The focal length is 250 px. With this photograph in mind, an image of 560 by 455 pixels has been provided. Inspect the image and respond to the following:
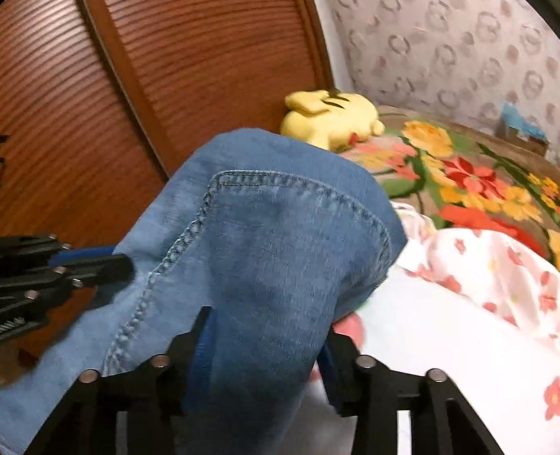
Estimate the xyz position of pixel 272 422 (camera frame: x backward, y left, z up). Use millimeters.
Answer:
(-87, 2, -84)

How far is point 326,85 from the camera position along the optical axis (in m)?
0.88

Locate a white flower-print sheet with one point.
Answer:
(488, 297)

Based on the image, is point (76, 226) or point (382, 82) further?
point (382, 82)

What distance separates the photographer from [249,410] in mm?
89

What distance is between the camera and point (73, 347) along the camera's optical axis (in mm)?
110

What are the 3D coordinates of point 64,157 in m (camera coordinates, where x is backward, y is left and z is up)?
(-0.383, 0.448, 0.163)

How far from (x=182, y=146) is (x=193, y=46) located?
26.1 cm

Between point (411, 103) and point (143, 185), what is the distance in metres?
1.59

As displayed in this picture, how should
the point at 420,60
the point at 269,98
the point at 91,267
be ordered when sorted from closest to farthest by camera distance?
1. the point at 91,267
2. the point at 269,98
3. the point at 420,60

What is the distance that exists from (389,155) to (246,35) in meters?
0.53

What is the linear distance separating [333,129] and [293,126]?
10.9 centimetres

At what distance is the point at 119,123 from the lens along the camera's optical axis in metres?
0.46

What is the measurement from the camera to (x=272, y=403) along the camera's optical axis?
0.09 meters

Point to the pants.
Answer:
(264, 249)

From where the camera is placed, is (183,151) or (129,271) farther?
(183,151)

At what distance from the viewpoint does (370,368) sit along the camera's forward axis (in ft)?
0.23

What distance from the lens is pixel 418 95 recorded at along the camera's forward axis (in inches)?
50.24

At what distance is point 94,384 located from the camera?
5.3 cm
